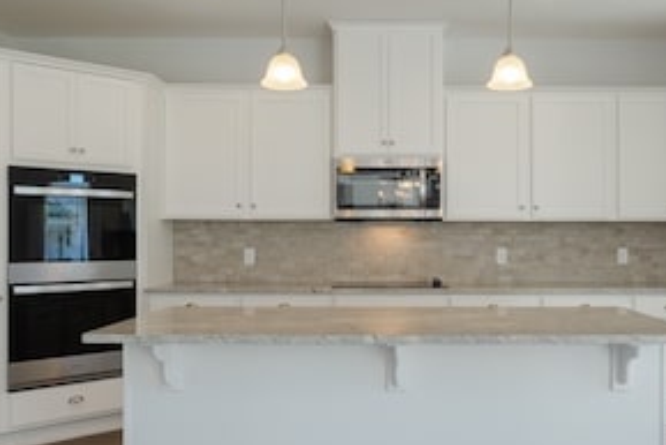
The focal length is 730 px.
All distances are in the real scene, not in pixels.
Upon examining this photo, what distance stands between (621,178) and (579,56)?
1.01m

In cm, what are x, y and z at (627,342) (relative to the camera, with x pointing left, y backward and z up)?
(-106, -249, -43)

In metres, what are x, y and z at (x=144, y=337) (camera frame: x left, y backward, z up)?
(0.64, -2.57, -0.40)

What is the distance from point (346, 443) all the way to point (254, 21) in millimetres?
3229

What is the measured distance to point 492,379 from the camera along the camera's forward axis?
2.79 m

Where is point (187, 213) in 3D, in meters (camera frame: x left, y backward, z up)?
(1.00, -5.26, 0.06)

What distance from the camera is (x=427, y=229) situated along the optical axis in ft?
17.6

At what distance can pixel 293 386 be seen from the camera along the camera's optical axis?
2.86m

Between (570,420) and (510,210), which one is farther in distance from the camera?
(510,210)

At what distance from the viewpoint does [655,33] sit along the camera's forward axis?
203 inches

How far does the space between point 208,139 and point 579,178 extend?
264 centimetres

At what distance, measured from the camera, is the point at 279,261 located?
5486 millimetres

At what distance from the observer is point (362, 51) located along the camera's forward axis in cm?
502

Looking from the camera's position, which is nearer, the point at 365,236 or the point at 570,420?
the point at 570,420

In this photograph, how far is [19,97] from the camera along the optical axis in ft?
14.7

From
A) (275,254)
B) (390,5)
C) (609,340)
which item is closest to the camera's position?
(609,340)

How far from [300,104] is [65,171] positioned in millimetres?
1585

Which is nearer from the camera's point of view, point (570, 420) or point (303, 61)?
point (570, 420)

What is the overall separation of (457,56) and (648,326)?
10.5 ft

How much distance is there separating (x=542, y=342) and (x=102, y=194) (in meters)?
3.17

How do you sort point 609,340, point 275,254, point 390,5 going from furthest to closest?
1. point 275,254
2. point 390,5
3. point 609,340

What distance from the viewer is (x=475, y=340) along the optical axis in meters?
2.46

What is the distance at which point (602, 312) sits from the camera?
3.10 metres
